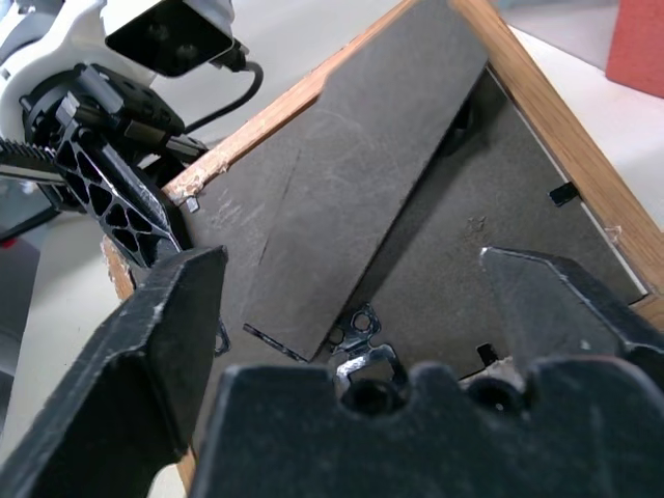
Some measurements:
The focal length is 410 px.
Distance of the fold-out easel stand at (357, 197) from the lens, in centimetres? 13.0
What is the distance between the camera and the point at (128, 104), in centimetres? 15.5
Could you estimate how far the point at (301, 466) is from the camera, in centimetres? 4.5
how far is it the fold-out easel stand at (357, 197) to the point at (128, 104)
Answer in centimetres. 9.7
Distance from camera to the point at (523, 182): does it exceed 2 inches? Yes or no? Yes.
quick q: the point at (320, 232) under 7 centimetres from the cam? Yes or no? No.
